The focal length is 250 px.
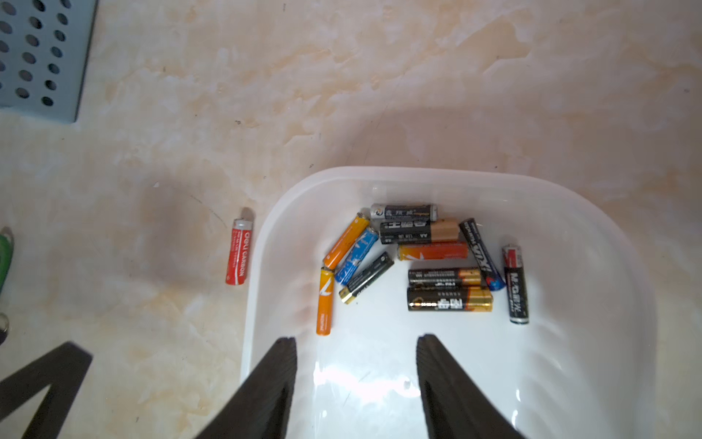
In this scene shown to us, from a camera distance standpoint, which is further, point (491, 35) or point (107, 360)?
point (107, 360)

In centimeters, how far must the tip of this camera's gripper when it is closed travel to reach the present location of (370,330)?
8.2

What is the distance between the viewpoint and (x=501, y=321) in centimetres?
15.3

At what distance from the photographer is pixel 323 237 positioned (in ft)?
0.600

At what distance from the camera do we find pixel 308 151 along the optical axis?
0.632 ft

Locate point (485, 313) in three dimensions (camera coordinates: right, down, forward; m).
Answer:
(0.084, 0.057, 0.156)

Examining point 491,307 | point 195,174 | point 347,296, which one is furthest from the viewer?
point 195,174

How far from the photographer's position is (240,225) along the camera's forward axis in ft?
0.626

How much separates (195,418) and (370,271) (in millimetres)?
198

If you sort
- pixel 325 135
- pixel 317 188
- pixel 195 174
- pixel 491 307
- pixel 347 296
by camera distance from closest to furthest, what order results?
pixel 317 188
pixel 491 307
pixel 347 296
pixel 325 135
pixel 195 174

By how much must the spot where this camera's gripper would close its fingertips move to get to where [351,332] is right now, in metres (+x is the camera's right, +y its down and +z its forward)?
(-0.002, 0.027, 0.081)

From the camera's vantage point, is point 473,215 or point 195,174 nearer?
point 473,215

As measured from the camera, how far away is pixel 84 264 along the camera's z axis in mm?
248

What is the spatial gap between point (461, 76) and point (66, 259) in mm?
404

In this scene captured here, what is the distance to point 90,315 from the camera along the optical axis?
244mm

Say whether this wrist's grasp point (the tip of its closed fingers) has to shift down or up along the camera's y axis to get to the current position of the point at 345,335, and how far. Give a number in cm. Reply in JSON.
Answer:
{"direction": "down", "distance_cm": 2.9}

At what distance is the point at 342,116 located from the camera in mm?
187

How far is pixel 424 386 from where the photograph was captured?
0.295 ft

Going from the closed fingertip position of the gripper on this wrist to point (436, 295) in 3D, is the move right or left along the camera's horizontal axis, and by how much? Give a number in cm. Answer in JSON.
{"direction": "right", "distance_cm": 5.1}

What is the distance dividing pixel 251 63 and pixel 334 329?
21.3 cm

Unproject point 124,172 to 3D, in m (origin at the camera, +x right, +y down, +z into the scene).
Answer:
(-0.223, -0.040, 0.239)

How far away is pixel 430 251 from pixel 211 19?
26.5 cm

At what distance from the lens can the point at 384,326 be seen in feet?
0.561

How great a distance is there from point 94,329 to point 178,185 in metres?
0.162

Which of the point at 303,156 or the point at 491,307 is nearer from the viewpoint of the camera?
the point at 491,307

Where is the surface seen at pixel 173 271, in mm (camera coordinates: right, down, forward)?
(-162, 46, 221)
